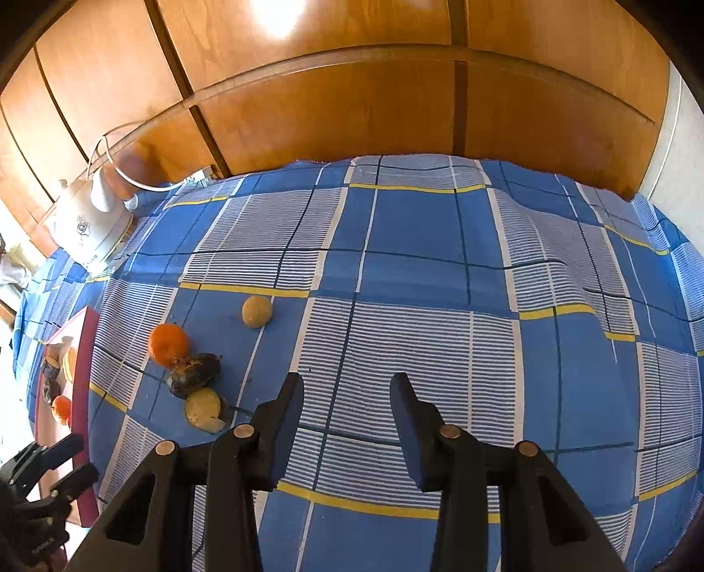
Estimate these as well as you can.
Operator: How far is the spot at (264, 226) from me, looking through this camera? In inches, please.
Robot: Approximately 11.6 in.
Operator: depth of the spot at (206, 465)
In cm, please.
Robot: I'd estimate 6.3 cm.
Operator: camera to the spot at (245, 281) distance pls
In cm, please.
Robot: That's 25.6 cm.
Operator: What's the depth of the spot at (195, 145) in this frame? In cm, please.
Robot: Maybe 35.3 cm.
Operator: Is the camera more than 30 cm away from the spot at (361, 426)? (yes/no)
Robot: no
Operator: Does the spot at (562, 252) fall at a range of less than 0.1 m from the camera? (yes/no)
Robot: no
